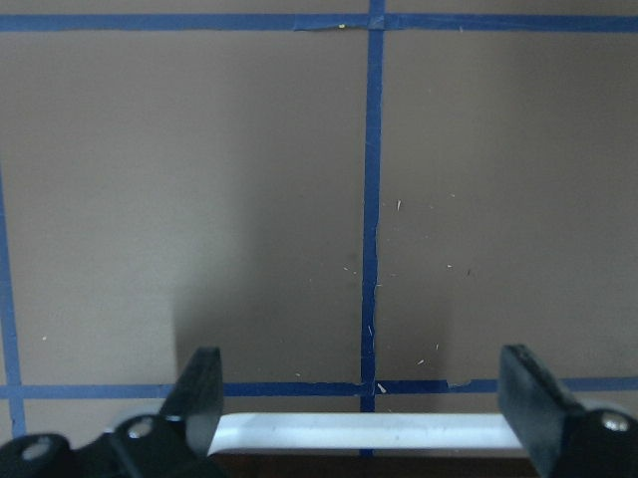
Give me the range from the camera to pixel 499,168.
11.8 in.
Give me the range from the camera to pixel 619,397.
12.7 in.
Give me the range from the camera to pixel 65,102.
11.3 in.
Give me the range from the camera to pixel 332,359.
12.4 in.
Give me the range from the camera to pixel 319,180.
11.7 in.
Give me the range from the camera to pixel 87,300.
12.0 in.
